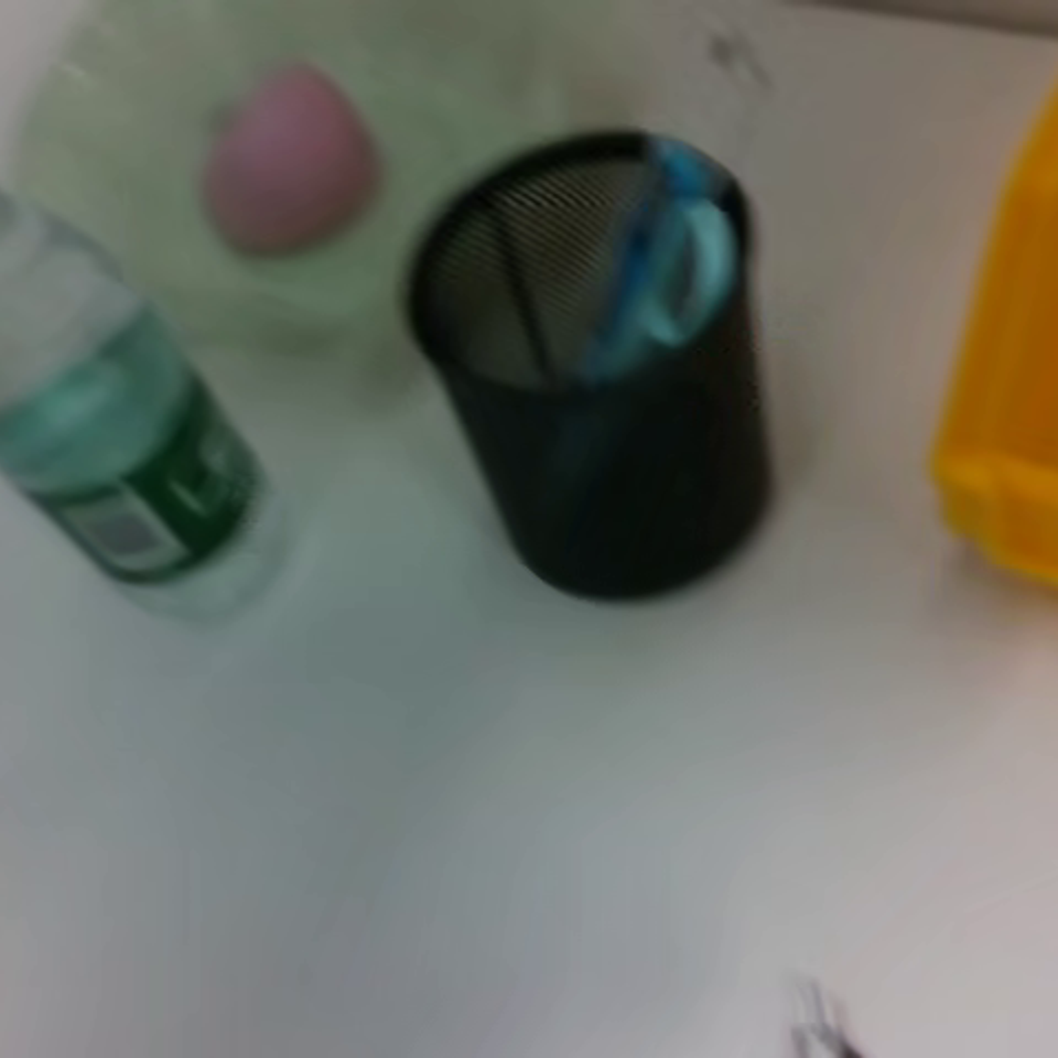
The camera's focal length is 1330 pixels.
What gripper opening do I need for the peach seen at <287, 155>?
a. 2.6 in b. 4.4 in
a.

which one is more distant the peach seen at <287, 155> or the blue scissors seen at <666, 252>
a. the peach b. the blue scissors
a.

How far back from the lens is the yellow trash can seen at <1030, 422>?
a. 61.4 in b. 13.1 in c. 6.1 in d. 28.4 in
b.

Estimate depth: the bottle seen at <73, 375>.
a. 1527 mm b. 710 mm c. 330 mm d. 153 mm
c.

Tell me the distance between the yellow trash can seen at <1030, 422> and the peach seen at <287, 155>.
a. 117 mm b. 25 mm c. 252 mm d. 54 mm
c.

